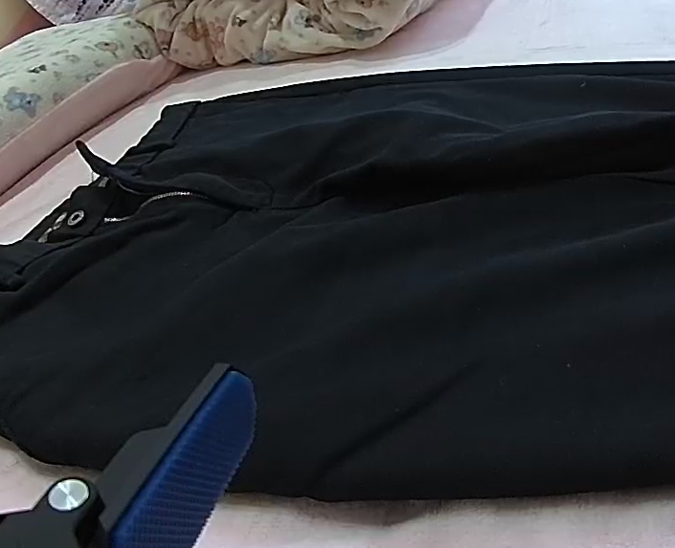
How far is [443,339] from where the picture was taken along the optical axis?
219 millimetres

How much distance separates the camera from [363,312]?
24.9cm

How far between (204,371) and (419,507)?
11.2cm

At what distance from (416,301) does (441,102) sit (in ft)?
0.812

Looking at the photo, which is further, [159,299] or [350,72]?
[350,72]

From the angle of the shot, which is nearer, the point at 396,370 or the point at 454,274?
the point at 396,370

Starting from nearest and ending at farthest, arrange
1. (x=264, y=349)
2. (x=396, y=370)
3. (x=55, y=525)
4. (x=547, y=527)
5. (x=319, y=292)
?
(x=55, y=525) < (x=547, y=527) < (x=396, y=370) < (x=264, y=349) < (x=319, y=292)

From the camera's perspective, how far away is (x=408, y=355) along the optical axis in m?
0.217

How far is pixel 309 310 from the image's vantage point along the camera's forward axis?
26.2cm

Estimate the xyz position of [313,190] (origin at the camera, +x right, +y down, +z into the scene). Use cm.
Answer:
(-1.5, -5.1, 36.1)

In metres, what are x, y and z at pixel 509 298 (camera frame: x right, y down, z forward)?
(0.069, 0.011, 0.230)

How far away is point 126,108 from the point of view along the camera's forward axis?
2.402ft

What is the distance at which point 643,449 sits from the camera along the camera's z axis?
0.148m

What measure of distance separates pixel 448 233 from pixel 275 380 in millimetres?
121

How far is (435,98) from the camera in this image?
452 millimetres

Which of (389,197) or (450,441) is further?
(389,197)

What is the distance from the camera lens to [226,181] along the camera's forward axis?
0.394 meters

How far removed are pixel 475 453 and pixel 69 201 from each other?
1.314 ft

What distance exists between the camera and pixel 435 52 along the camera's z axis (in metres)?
0.636

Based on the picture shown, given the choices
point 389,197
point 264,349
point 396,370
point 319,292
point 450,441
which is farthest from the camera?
point 389,197

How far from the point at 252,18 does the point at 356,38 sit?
0.158 metres

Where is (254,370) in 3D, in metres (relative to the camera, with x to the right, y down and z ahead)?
(-0.034, 0.038, 0.232)

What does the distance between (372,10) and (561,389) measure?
57.1 centimetres
